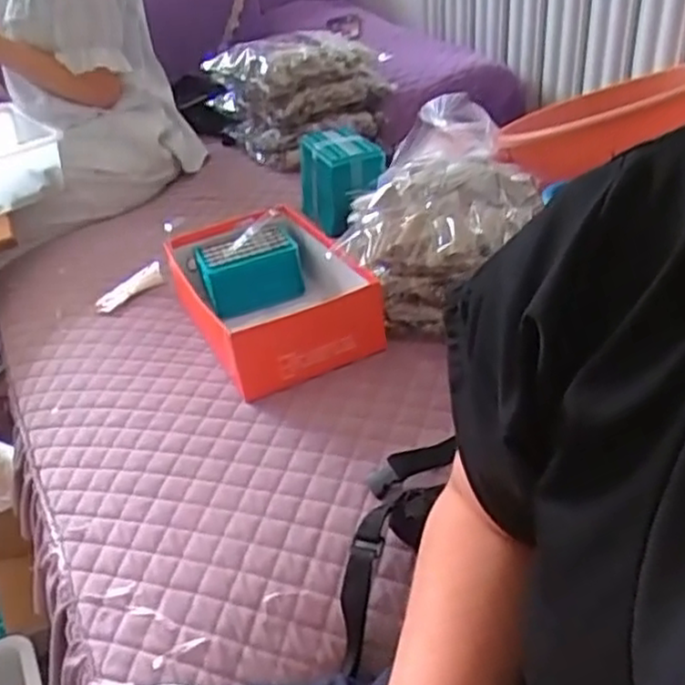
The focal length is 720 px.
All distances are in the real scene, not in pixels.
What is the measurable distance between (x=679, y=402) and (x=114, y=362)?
850mm

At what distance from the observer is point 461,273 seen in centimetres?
88.5

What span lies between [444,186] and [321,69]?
27.35 inches

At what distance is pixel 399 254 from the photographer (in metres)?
0.894

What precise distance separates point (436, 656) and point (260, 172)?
1.216 m

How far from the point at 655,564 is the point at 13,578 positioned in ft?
3.384

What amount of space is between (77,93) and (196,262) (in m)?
0.553

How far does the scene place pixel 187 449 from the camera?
0.821m

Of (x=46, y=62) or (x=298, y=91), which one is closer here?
(x=46, y=62)

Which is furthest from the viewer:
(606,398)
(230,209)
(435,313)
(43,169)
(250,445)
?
(230,209)

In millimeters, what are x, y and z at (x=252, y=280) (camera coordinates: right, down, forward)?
(-130, -90, 1050)

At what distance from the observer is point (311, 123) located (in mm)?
1476

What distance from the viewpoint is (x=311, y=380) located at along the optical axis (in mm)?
894

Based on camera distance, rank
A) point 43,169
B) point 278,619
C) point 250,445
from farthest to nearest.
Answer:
point 43,169
point 250,445
point 278,619

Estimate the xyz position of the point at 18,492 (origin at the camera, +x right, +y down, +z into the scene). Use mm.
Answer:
(-418, 194, 935)

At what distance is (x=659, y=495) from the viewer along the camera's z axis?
0.781 ft

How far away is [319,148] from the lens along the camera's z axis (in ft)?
3.932

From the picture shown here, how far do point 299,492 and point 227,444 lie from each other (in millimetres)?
115

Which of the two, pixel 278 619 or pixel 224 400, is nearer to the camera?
pixel 278 619

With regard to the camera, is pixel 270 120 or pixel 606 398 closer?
pixel 606 398

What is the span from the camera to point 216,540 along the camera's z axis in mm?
714

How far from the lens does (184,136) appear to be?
1.526 metres

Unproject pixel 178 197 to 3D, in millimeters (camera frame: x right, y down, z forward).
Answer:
(-326, -290, 1443)
